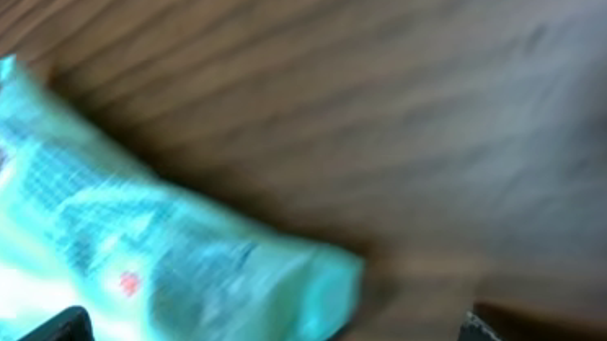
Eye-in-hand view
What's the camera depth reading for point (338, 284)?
Around 11.0 cm
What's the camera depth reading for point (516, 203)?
Around 9.6 cm
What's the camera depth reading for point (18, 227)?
Around 12.5 cm
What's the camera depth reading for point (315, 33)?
Around 11.4 cm
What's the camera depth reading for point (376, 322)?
Around 11.3 cm
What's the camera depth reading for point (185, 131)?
Around 13.6 cm
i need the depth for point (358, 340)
Around 11.6 cm
